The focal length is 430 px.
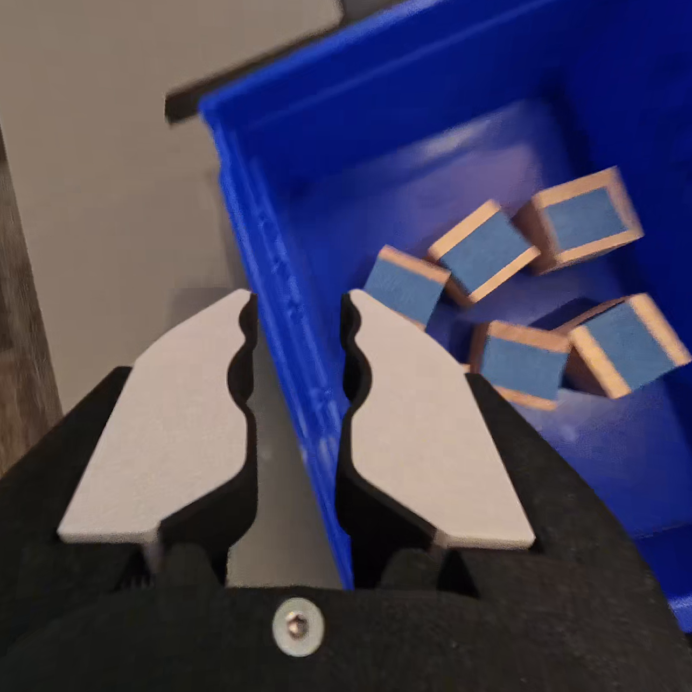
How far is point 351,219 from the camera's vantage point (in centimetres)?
28.0

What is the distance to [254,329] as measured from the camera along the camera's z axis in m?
0.114

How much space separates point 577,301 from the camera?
0.882ft

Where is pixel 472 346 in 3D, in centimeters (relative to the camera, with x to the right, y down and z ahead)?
(7.3, -0.1, 26.8)

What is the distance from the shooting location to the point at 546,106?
271 millimetres

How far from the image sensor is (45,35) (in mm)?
301

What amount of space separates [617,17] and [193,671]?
0.976 feet

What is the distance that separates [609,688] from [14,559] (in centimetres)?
7.3

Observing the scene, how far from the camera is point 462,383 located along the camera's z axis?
0.095 meters

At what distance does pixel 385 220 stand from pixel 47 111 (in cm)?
27.2

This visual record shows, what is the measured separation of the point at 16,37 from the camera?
0.303 meters

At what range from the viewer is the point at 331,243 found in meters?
0.281

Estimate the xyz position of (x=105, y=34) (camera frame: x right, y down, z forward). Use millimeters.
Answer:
(-181, -235, 297)

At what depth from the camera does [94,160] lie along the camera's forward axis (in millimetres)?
297

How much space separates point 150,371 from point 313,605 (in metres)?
0.058

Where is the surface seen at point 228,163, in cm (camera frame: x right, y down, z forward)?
(-5.4, -8.3, 18.8)
